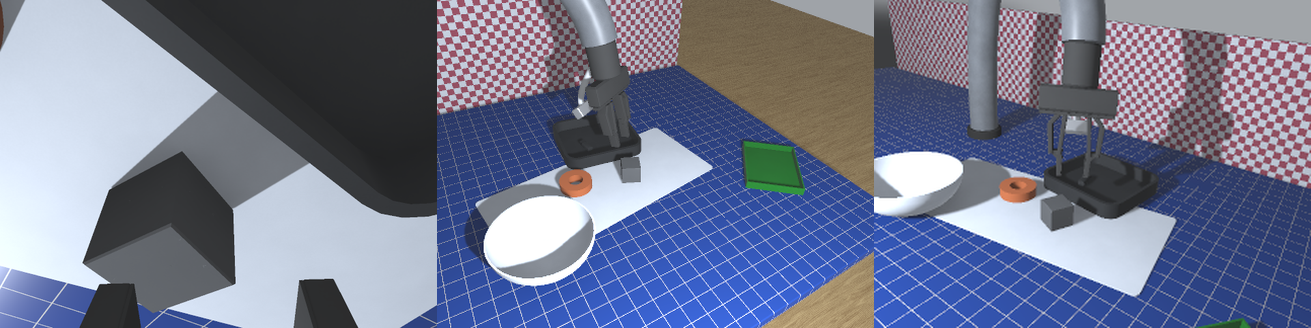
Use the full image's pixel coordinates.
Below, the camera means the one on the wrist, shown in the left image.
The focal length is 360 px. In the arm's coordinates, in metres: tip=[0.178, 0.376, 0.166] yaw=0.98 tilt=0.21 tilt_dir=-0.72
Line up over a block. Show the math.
Block: at (165, 236)
Going straight down, the gripper lands at: (219, 135)
Offset right in the picture ~ -0.019 m
Offset up in the picture ~ -0.014 m
Picture right, in the arm's axes = (cos(yaw), sin(yaw)) = (cos(0.98), sin(0.98)) = (0.557, 0.830)
Picture up, in the arm's axes = (-sin(yaw), cos(yaw)) = (-0.830, 0.557)
Move = offset right * picture right + offset up * picture up = -0.019 * (0.557, 0.830) + (-0.014) * (-0.830, 0.557) = (0.001, -0.024) m
New position = tip + move = (0.178, 0.376) + (0.001, -0.024) = (0.179, 0.352) m
Distance to move = sqrt(0.001**2 + (-0.024)**2) = 0.024 m
Lined up before the move (within 0.02 m)? 0.024 >= 0.02, so no
